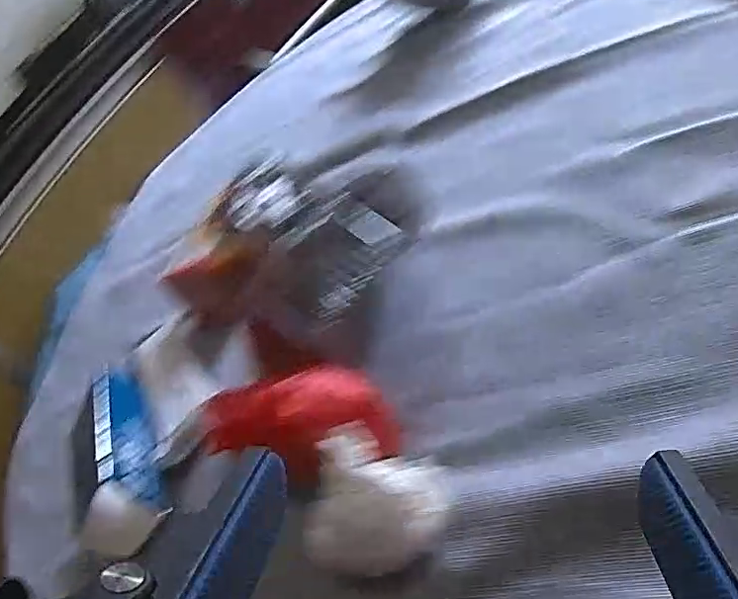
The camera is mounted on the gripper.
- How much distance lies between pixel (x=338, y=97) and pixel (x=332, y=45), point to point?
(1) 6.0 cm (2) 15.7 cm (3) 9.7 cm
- 2
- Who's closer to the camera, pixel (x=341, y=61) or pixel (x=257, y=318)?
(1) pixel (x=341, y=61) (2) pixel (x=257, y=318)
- 2
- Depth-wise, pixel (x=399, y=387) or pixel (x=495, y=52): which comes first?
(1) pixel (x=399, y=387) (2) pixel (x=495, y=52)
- 1
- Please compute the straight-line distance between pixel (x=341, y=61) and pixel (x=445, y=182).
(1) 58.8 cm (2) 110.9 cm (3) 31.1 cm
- 3
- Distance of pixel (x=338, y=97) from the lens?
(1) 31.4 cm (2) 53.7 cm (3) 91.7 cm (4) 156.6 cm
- 2
